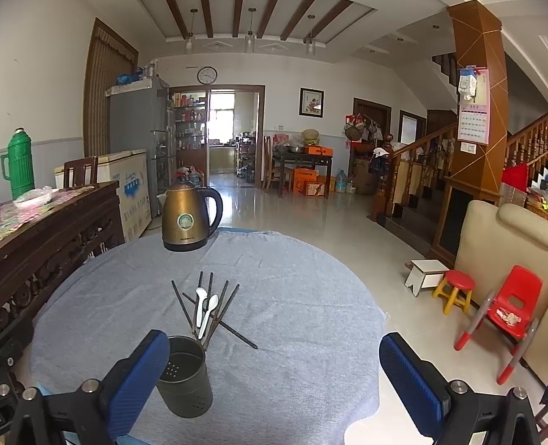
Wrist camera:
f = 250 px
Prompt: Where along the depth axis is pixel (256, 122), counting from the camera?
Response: 15.3 feet.

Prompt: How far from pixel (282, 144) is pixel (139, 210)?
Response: 9.6 feet.

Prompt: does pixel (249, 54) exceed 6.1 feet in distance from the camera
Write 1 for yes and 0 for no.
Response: 1

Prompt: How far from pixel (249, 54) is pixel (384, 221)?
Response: 12.5 feet.

